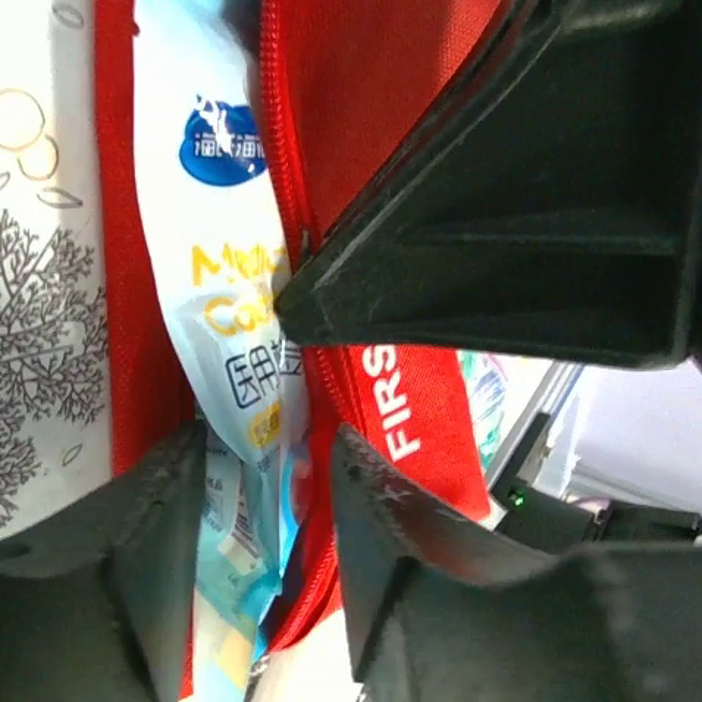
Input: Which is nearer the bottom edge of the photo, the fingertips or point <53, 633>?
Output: Point <53, 633>
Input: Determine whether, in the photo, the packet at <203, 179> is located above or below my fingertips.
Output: Above
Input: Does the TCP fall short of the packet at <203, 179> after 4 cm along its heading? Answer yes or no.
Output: No
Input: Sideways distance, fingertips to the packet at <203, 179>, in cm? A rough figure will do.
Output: 1 cm to the left
